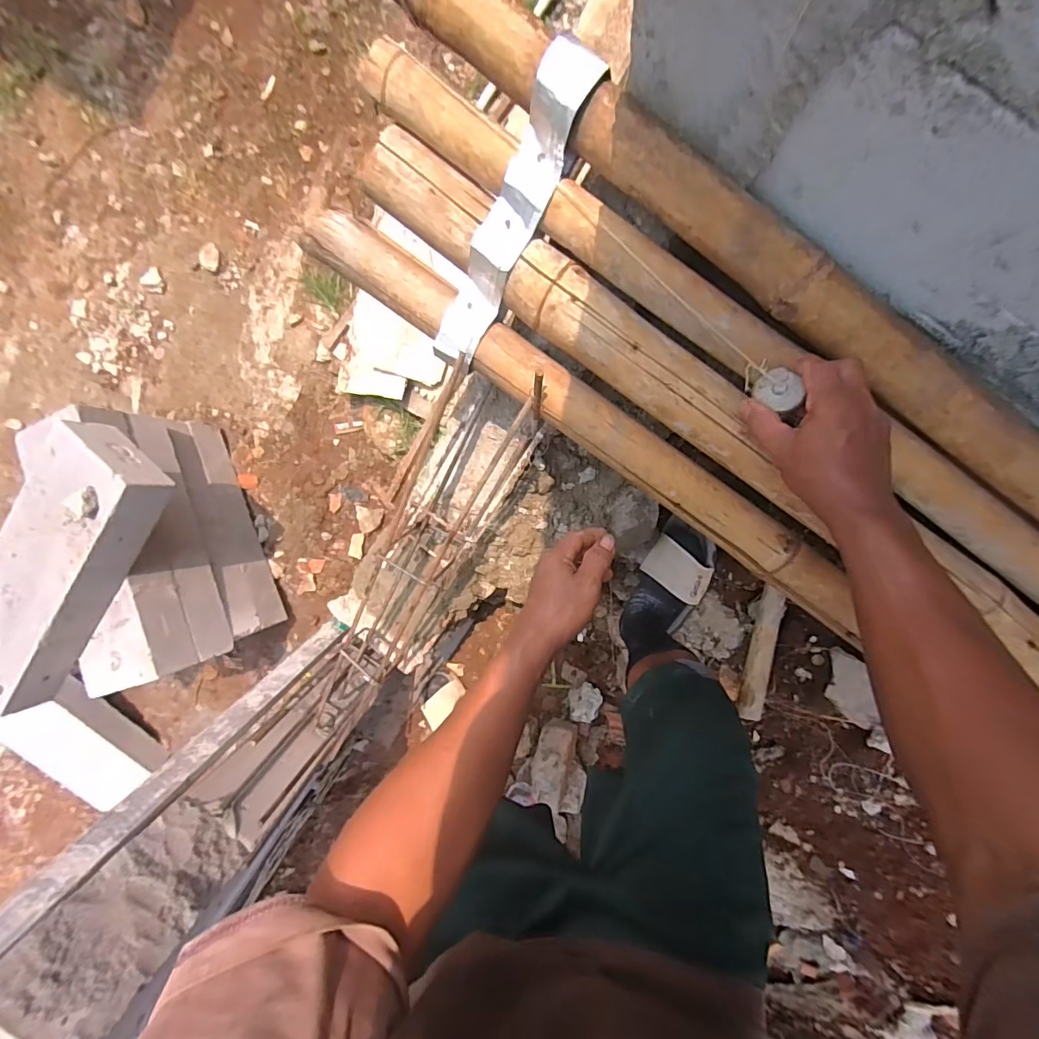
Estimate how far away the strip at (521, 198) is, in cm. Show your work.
Endpoints: (585, 46), (441, 357)
Physical size ≈ 30.1 cm
Size in the image = √((585 − 441)² + (357 − 46)²) = 343 px
Focal length ≈ 480 px
Distance from the camera = focal length × physical size / size in the image = 480 × 30.1 / 343 = 42.1 cm
